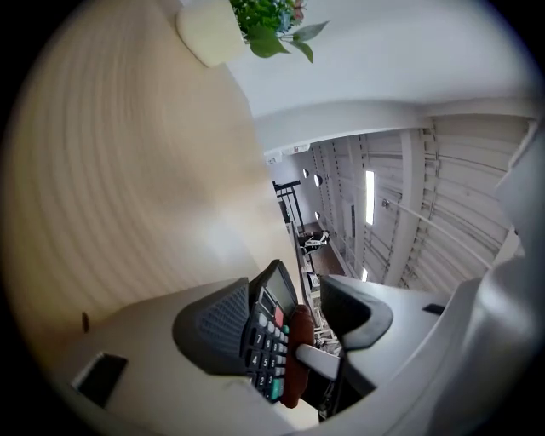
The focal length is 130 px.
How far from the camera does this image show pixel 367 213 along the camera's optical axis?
2.52 meters

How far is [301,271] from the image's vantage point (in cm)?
106.7

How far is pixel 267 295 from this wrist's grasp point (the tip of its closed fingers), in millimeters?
35

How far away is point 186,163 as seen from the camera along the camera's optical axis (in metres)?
0.10

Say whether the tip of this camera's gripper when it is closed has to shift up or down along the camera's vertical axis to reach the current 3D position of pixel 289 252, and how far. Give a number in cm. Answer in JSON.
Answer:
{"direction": "down", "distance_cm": 14.6}

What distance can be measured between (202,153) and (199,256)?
108 millimetres

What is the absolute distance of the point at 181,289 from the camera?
6.3 centimetres

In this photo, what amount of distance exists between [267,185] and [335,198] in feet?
15.00

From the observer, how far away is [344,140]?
326.6 centimetres

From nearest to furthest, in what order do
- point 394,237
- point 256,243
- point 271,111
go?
point 256,243 < point 271,111 < point 394,237

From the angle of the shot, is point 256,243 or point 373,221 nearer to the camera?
point 256,243

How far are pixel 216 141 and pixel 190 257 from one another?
15.8 cm

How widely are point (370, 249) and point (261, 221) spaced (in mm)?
4412

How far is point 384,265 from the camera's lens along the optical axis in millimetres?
2841

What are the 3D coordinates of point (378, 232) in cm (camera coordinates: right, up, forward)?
(258.5, -53.7, 297.8)

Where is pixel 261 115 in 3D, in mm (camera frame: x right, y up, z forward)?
(-160, 727, 812)

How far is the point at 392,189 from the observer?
2173 millimetres

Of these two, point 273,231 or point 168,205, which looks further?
point 273,231

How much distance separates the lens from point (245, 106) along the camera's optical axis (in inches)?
16.34

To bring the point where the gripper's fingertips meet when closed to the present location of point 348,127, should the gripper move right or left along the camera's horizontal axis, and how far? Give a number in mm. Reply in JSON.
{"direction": "right", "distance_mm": 593}

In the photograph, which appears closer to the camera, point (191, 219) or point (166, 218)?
point (166, 218)

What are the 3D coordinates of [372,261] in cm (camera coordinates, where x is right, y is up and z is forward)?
(286.1, -153.1, 346.4)

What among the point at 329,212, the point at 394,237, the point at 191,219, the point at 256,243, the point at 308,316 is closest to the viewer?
the point at 191,219

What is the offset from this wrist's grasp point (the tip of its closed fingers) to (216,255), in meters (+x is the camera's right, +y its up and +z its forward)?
(-0.071, 0.013, 0.002)

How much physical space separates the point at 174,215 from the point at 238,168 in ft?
0.56

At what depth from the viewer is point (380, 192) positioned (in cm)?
259.7

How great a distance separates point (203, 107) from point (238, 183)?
126mm
